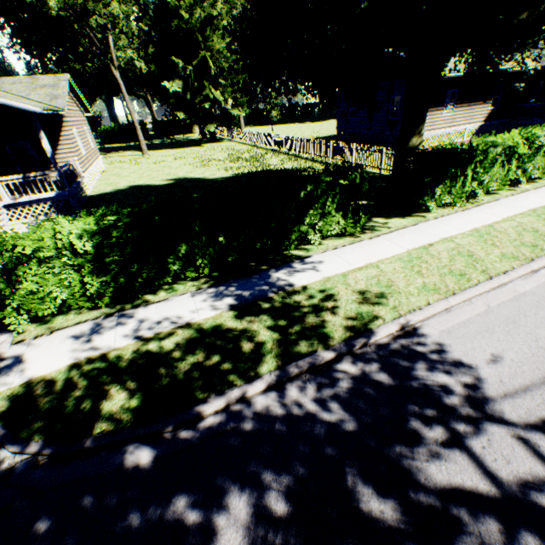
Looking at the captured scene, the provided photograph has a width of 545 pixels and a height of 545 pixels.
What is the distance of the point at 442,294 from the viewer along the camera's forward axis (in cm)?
582

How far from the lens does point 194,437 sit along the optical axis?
3.84m

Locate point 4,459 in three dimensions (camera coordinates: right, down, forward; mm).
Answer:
(-3705, 2586, 3770)

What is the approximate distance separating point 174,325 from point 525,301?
7257 millimetres

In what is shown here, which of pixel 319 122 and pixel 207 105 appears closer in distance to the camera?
pixel 207 105

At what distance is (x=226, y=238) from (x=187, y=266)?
4.18ft

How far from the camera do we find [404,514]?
2934 millimetres

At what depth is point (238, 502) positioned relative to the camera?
3.15 meters

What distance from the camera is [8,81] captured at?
1730cm

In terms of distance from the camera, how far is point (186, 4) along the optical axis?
2802 cm

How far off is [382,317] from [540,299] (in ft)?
10.9

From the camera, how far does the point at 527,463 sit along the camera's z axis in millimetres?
3223

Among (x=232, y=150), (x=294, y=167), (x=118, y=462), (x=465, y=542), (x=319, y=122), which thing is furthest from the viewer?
(x=319, y=122)

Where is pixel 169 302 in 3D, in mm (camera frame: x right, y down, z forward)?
(-2421, 713, 6430)

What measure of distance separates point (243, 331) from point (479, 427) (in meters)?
3.85

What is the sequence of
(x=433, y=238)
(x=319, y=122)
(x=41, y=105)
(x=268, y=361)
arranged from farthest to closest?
(x=319, y=122), (x=41, y=105), (x=433, y=238), (x=268, y=361)

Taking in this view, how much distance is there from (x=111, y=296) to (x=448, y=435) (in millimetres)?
6984

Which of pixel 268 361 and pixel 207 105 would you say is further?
pixel 207 105

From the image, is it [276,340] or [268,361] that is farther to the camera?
[276,340]

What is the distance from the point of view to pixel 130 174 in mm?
22062

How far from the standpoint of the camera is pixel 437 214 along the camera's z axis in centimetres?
973

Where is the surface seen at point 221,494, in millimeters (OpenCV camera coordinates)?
(-602, 2636, 3238)

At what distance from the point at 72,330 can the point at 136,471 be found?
3.71m
